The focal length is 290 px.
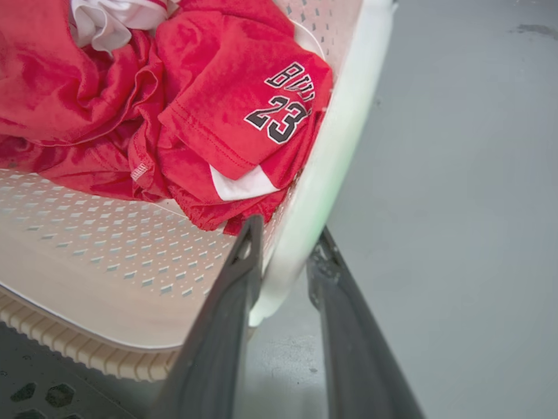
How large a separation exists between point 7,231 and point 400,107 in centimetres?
30.5

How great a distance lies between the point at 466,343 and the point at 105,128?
34.1cm

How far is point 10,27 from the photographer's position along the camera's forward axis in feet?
0.589

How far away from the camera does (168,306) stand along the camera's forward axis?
15.8cm

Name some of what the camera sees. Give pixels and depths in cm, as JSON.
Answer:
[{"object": "perforated basket wall", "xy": [54, 233], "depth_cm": 18.4}, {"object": "jersey", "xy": [141, 117], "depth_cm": 20.9}]

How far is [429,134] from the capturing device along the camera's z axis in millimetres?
241

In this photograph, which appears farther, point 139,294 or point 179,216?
point 179,216

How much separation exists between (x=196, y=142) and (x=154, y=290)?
0.096 metres

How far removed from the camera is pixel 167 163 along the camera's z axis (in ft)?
0.669

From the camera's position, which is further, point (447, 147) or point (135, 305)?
point (447, 147)

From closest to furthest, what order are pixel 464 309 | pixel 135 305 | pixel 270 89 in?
pixel 135 305 < pixel 270 89 < pixel 464 309

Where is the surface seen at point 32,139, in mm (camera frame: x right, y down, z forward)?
(-176, -50, 198)

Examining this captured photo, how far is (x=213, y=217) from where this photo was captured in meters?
0.209

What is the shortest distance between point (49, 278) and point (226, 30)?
192 millimetres

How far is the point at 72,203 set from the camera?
0.688 feet

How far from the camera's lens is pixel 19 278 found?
147 millimetres

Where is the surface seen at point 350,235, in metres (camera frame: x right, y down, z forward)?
(0.065, 0.024, 0.263)

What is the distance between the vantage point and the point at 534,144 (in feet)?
0.777
